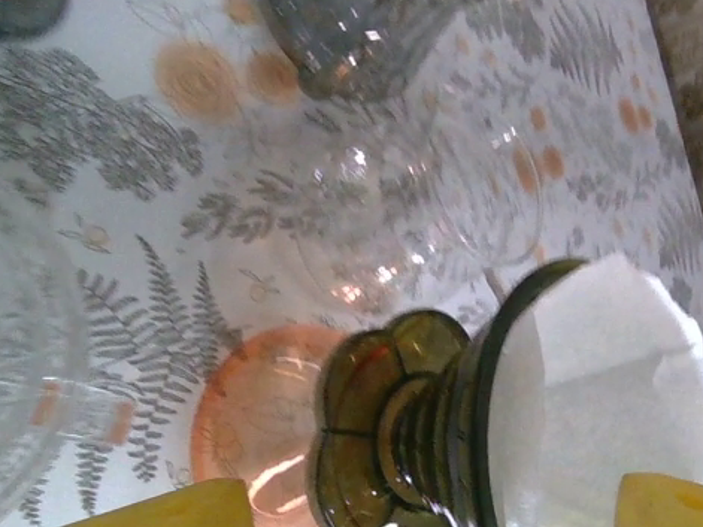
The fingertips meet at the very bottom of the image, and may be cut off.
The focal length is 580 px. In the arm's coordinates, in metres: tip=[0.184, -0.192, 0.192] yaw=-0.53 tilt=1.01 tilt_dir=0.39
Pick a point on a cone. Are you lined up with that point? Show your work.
Cone: pixel (597, 391)
Where the gripper would land if lowered straight down: (105, 480)
Error right in the image: about 0.065 m
Error up in the image: about 0.023 m
Image right, in the arm's axes = (cos(yaw), sin(yaw)) = (cos(-0.53), sin(-0.53)) = (0.863, -0.506)
Image up, in the arm's axes = (-sin(yaw), cos(yaw)) = (0.506, 0.863)
Move = error right * image right + error up * image up = 0.065 * (0.863, -0.506) + 0.023 * (0.506, 0.863) = (0.068, -0.013) m
New position = tip + move = (0.184, -0.192) + (0.068, -0.013) = (0.252, -0.205) m
Length of the move = sqrt(0.068^2 + (-0.013)^2) = 0.069 m
Lined up (within 0.02 m)? 0.069 >= 0.02, so no
